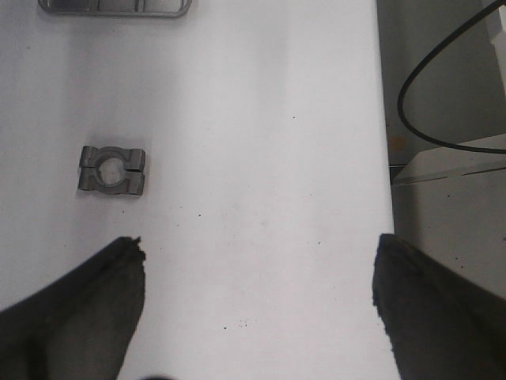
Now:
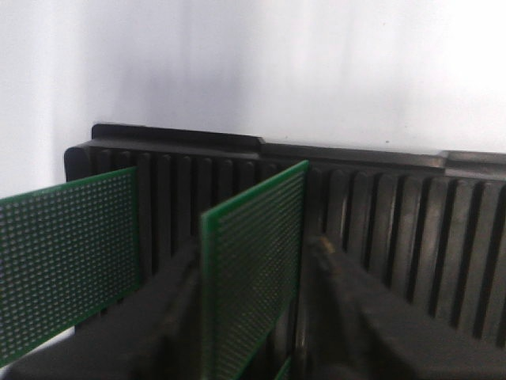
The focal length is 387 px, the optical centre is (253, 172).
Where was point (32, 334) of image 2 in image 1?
out of view
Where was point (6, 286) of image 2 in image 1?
out of view
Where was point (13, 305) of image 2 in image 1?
out of view
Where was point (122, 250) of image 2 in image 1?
out of view
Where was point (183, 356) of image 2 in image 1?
on the gripper
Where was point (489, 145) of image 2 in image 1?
out of view
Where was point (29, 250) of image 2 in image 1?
out of view
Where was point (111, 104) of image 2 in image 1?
out of view
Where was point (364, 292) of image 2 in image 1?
on the gripper
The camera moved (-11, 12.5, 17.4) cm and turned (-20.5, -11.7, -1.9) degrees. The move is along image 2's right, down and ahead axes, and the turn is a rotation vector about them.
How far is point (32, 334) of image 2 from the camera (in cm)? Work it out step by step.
Match in image 1: out of view, so can't triangulate
Depth by eye ≈ 14.2 cm
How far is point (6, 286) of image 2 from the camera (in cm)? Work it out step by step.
Match in image 1: out of view, so can't triangulate
Depth by eye ≈ 13.1 cm
